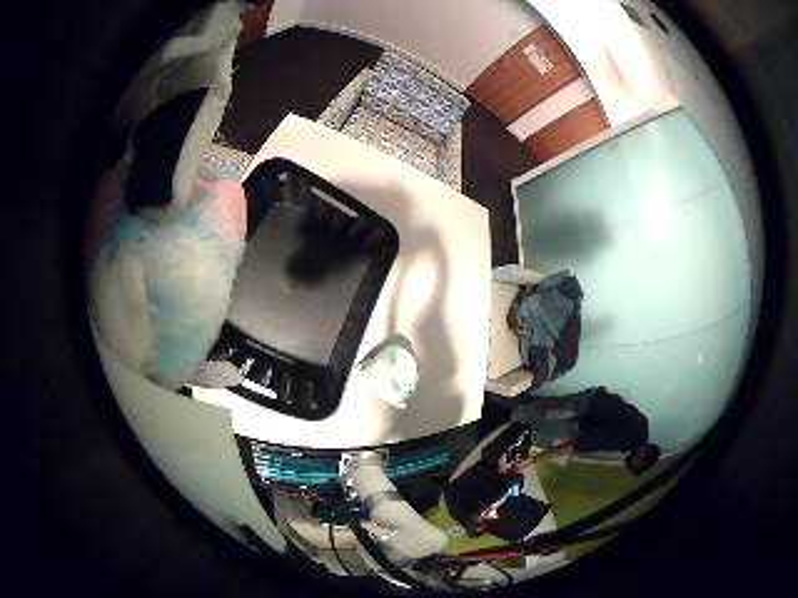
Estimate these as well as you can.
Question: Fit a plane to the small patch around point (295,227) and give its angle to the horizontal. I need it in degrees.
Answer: 0

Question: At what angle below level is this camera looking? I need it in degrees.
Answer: 64

